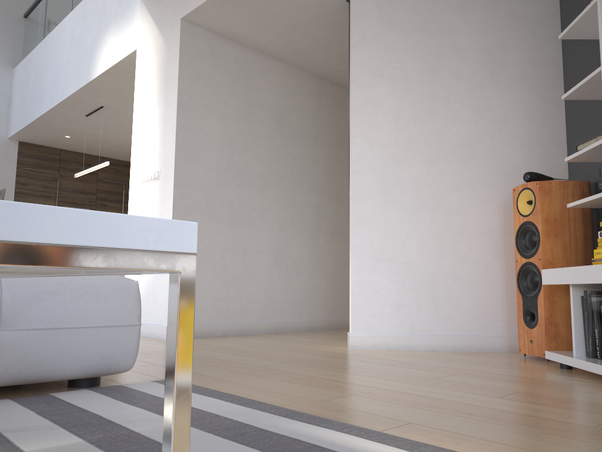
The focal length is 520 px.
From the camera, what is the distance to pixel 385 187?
11.4 feet

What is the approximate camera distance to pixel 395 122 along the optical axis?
139 inches

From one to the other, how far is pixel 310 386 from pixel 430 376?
1.97 ft

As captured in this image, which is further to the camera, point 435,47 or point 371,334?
point 435,47

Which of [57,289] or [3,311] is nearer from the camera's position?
[3,311]

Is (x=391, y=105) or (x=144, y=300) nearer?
(x=391, y=105)

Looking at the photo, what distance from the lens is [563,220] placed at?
2.93 m

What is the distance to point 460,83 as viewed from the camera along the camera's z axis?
139 inches

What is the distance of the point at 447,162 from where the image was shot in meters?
3.48

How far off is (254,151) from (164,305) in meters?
1.54

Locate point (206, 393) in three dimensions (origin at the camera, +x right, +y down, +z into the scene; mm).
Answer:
(-330, 586, 1825)

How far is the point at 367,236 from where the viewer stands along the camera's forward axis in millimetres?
3431

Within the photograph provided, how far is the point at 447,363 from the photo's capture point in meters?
2.76

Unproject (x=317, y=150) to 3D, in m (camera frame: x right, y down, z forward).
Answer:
(0.16, -0.73, 5.11)

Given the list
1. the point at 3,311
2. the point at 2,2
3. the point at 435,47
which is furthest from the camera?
the point at 2,2

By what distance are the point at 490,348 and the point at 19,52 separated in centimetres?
779

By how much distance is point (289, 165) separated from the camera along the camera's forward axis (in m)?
4.83

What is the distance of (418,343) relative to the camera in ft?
10.9

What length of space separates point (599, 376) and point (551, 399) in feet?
2.33

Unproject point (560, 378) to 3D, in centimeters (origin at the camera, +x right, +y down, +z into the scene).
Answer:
(115, 68, 231)

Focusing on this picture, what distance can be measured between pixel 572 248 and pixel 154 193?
3.00 meters

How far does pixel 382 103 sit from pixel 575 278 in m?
1.71

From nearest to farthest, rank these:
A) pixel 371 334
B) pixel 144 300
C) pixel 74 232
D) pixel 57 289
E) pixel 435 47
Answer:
pixel 74 232, pixel 57 289, pixel 371 334, pixel 435 47, pixel 144 300
